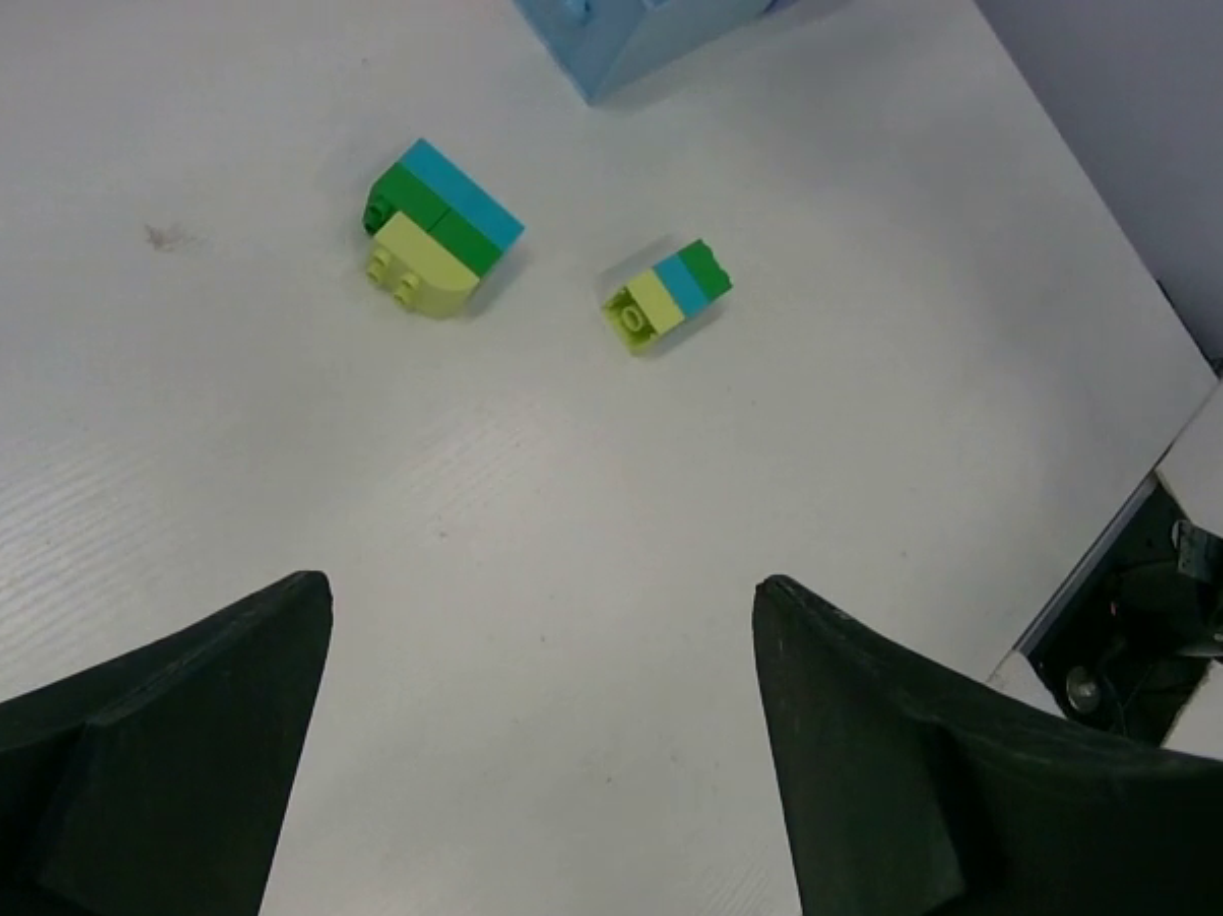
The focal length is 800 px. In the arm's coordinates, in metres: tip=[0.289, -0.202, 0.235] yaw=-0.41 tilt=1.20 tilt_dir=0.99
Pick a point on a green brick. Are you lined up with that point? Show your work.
Green brick: pixel (697, 258)
Going straight down, the gripper lands at: (359, 666)
Gap right in the image ≈ 0.151 m
Gap up in the image ≈ 0.212 m
Image right, in the arm's axes = (cos(yaw), sin(yaw)) = (cos(-0.41), sin(-0.41)) = (0.917, -0.399)
Image up, in the arm's axes = (-sin(yaw), cos(yaw)) = (0.399, 0.917)
Move = gap right × image right + gap up × image up = 0.151 × (0.917, -0.399) + 0.212 × (0.399, 0.917) = (0.223, 0.134) m
Goal = tip + move = (0.289, -0.202) + (0.223, 0.134) = (0.512, -0.068) m
Length of the move = √(0.223² + 0.134²) = 0.260 m
Lined up (within 0.02 m)? 0.260 ≥ 0.02, so no
